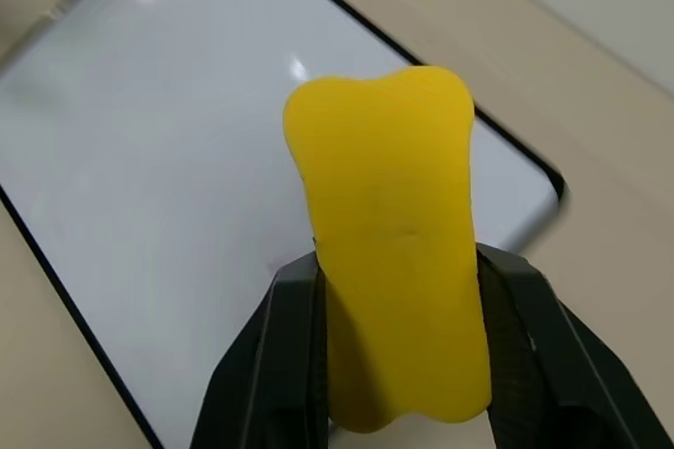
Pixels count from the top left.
Prompt: Ignore everything else; how wide is the yellow eraser, in inches?
Response: About 1.1 inches.

Prompt: Looking at this picture, how long is the yellow eraser, in inches?
Response: About 2.3 inches.

Prompt: distance camera the yellow eraser
Use inches.
Response: About 3.4 inches.

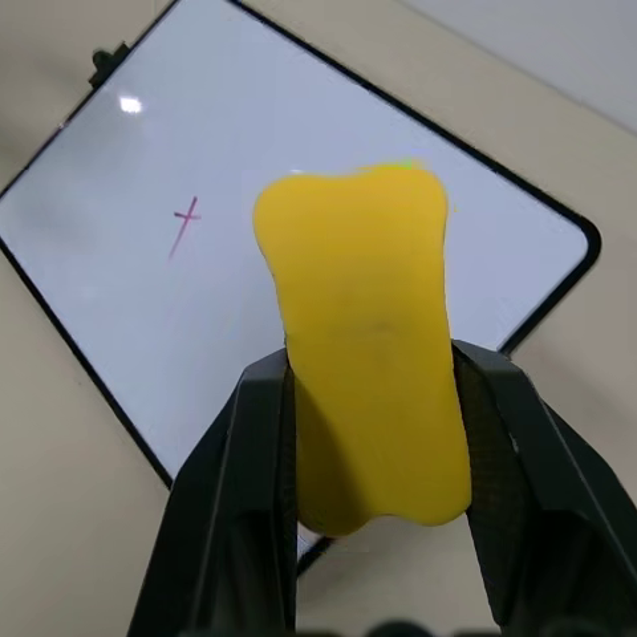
Prompt: Ignore everything else; how wide is the eraser, in inches?
Response: About 1.1 inches.

Prompt: Looking at this picture, how long is the eraser, in inches?
Response: About 2.3 inches.

Prompt: distance camera the eraser
Use inches.
Response: About 3.4 inches.

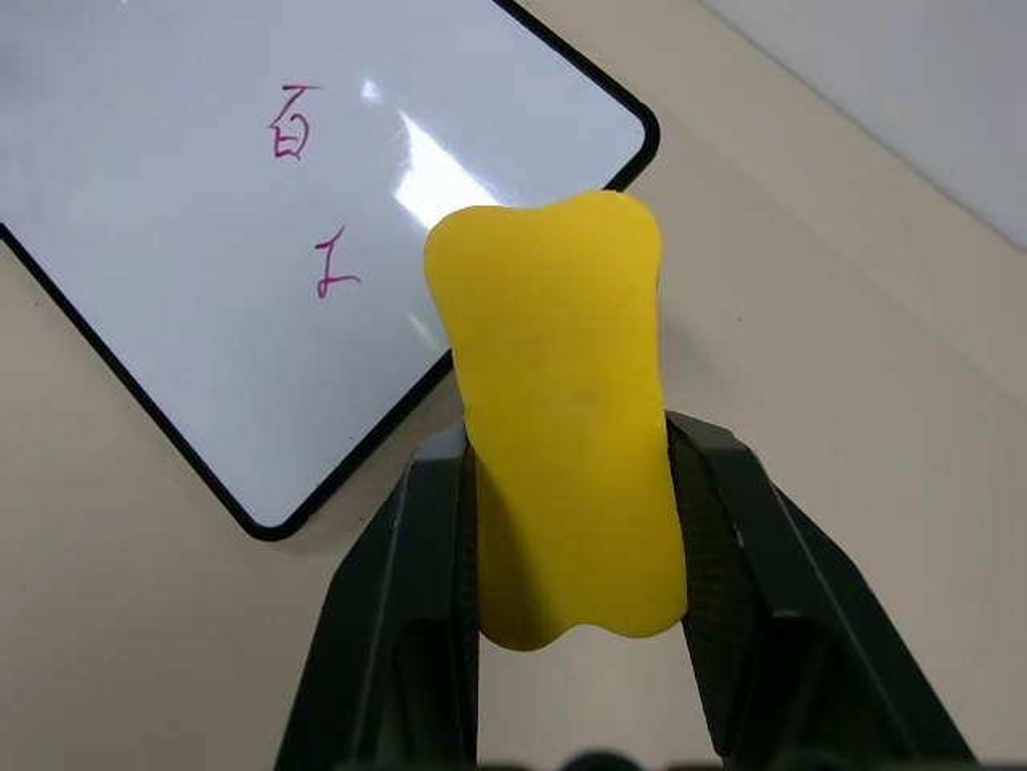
Prompt: distance camera the yellow eraser
Use inches.
Response: About 3.5 inches.

